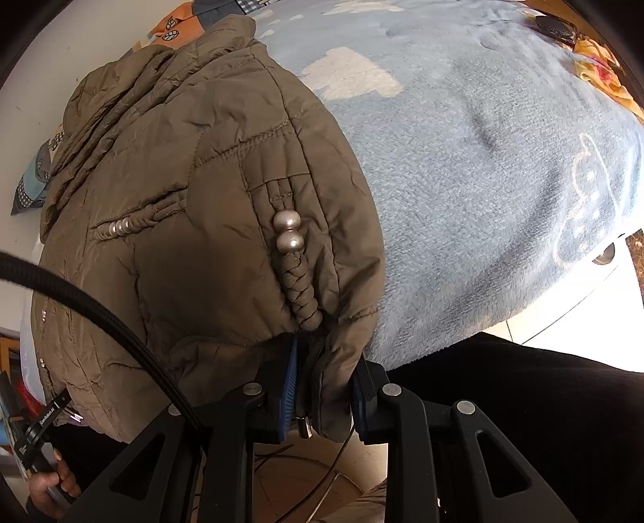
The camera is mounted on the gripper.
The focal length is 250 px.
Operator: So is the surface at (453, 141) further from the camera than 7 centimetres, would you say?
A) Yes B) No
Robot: A
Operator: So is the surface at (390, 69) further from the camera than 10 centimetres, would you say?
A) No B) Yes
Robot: B
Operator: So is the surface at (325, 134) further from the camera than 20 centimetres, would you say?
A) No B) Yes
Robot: A
